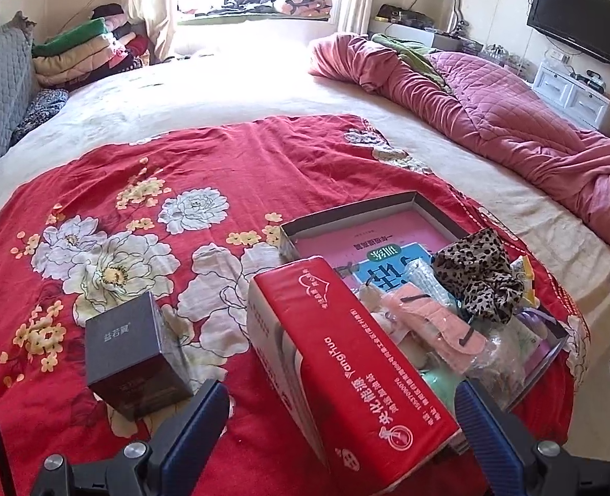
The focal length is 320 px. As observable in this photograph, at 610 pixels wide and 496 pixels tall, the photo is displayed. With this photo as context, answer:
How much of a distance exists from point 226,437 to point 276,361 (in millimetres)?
88

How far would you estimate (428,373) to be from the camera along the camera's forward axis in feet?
0.722

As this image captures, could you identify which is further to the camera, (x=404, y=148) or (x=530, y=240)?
(x=404, y=148)

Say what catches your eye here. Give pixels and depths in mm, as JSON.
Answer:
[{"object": "red tissue pack", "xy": [348, 374], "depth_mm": 188}, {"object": "blanket", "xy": [112, 222], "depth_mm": 428}, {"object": "dark cube box", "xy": [136, 356], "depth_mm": 212}, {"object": "shallow dark tray", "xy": [374, 209], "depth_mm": 441}, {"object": "pink pouch", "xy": [434, 327], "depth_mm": 234}, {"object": "leopard-print cloth", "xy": [484, 274], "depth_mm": 282}]

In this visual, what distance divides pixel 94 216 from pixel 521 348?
60.8 cm

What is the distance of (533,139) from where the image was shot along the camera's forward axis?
2.165ft

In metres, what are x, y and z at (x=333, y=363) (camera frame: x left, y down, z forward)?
(-0.017, 0.073, 0.193)

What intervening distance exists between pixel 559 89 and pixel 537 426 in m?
2.140

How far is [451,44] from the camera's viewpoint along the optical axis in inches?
84.54

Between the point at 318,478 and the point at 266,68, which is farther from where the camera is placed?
the point at 266,68

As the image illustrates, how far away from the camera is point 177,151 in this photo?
0.569 meters

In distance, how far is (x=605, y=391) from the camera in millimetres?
694

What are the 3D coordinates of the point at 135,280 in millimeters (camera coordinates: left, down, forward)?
(205, 32, 346)

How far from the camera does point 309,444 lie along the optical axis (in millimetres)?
217

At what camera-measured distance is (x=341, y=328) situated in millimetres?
216

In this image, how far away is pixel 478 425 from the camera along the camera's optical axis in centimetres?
7.8

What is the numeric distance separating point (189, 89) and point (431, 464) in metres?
1.171
